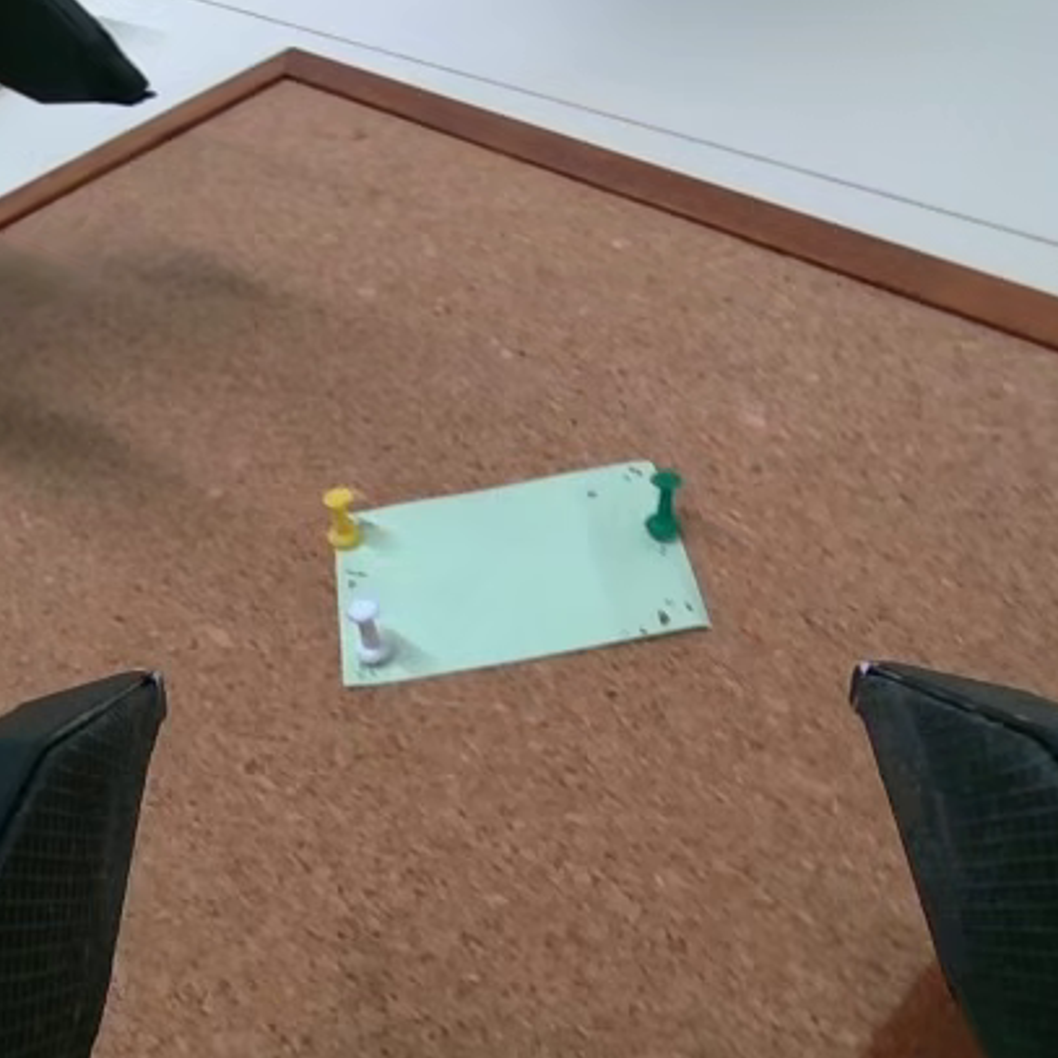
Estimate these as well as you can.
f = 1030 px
Prompt: Looking at this picture, how long is the pale green note at pixel (544, 567)?
Response: Roughly 7.4 centimetres.

Prompt: Let me know the depth of the green pushpin at pixel (666, 479).
Response: Roughly 21.7 centimetres from the viewpoint.

